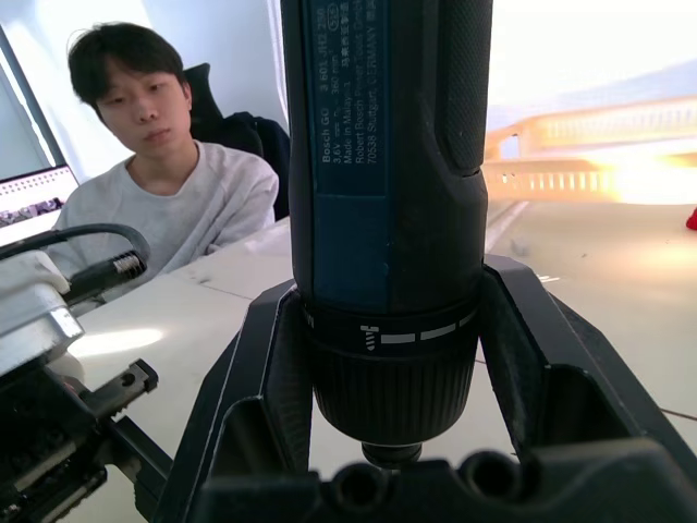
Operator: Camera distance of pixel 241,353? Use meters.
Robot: 0.068m
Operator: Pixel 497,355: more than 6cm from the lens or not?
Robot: yes
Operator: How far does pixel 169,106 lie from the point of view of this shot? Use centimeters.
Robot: 80.1cm
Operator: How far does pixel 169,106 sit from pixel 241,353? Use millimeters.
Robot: 862mm
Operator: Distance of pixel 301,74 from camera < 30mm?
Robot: no
